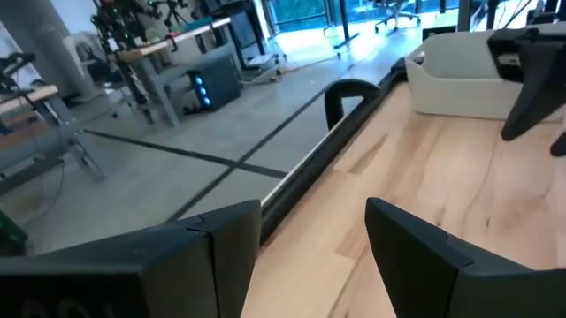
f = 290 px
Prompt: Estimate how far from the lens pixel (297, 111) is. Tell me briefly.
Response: That's 274.5 centimetres.

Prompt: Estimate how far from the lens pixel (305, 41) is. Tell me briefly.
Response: That's 466.7 centimetres.

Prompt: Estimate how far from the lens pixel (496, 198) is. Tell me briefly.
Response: That's 27.0 centimetres.

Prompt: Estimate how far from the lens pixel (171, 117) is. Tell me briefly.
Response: That's 324.0 centimetres.

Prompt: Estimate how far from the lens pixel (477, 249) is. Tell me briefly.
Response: That's 6.5 centimetres.

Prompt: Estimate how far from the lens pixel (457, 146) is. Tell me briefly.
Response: That's 34.9 centimetres.

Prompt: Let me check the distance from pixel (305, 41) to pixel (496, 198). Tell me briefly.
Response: About 483.3 centimetres apart.

